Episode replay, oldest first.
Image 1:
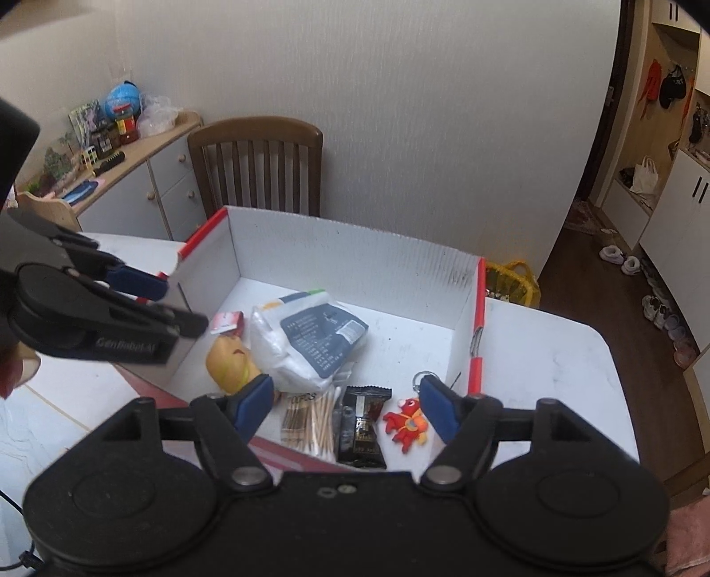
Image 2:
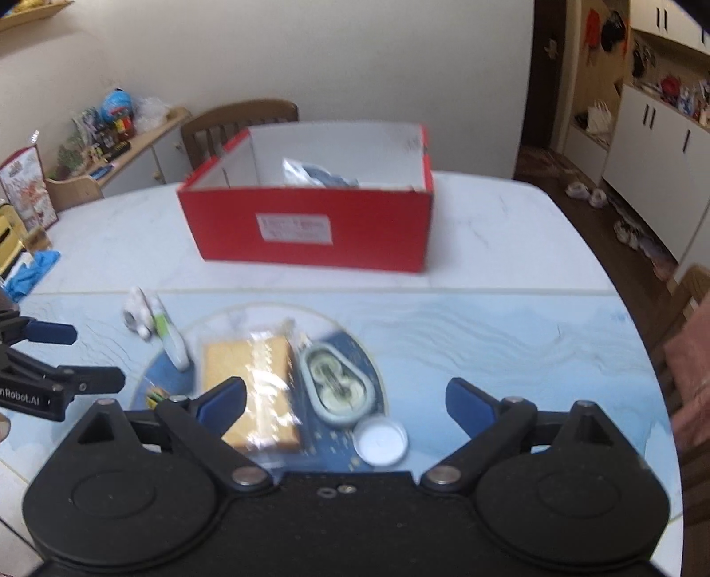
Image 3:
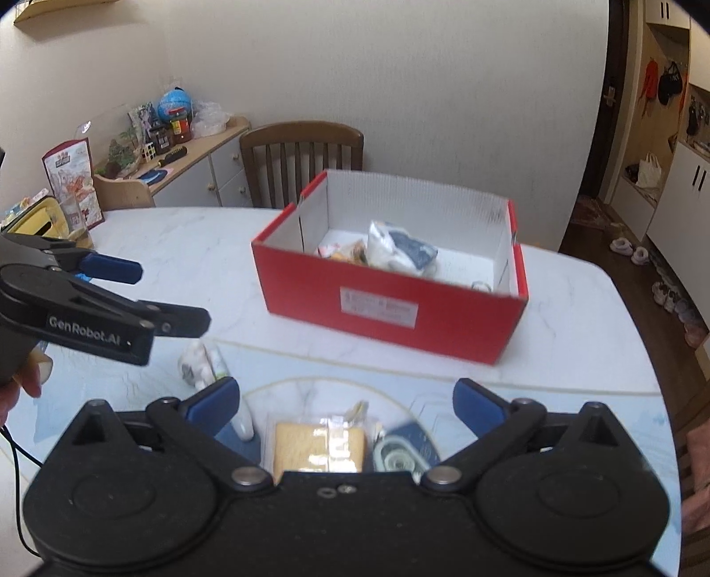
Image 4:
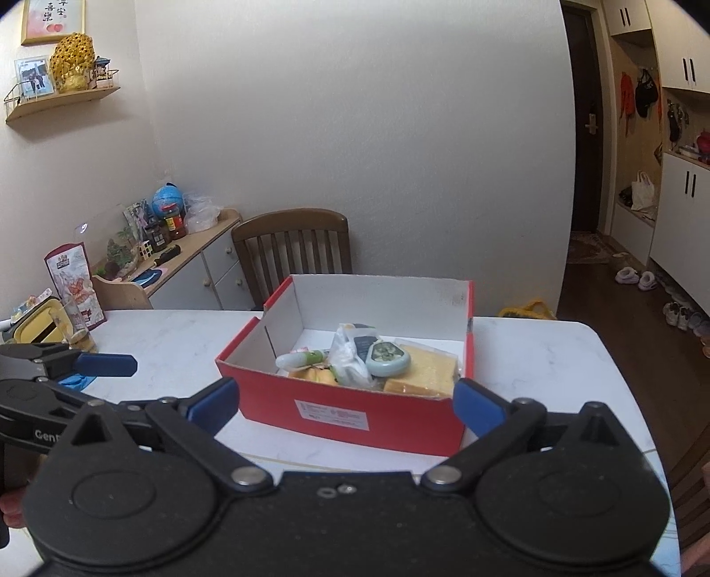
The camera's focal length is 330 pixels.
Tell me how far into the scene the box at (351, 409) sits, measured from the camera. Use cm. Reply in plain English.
Maybe 32.2 cm.
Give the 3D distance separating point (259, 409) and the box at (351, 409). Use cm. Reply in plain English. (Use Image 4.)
approx 13.5 cm
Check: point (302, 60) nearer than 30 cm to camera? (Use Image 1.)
no
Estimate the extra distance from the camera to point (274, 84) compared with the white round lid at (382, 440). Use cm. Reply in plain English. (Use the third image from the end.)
Point (274, 84) is 74.2 cm farther back.
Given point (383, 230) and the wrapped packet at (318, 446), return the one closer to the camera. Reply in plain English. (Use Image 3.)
Should be the wrapped packet at (318, 446).
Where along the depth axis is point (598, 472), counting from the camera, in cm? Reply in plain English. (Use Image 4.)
Looks like 4.6 cm.
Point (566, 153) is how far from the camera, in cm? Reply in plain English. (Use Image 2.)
Roughly 229.7 cm from the viewpoint.
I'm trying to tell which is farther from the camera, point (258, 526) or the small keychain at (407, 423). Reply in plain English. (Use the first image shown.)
The more distant is the small keychain at (407, 423).
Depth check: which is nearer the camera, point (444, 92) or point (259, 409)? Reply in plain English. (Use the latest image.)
That would be point (259, 409).
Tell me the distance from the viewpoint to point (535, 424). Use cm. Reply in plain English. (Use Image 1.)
The depth is 7.2 cm.
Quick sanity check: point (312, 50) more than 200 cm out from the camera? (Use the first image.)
no
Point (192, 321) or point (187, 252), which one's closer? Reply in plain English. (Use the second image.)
Pretty sure it's point (192, 321).
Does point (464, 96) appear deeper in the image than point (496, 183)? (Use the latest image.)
no
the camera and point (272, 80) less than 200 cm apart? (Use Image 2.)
yes
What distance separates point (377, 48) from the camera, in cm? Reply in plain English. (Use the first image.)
About 71.7 cm from the camera.
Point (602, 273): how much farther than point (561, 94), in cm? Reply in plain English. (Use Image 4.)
Looks like 115.1 cm.
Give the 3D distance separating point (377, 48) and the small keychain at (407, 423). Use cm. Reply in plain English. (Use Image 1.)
Approximately 92.9 cm.
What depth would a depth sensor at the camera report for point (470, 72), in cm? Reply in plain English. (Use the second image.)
I'd estimate 91.6 cm.
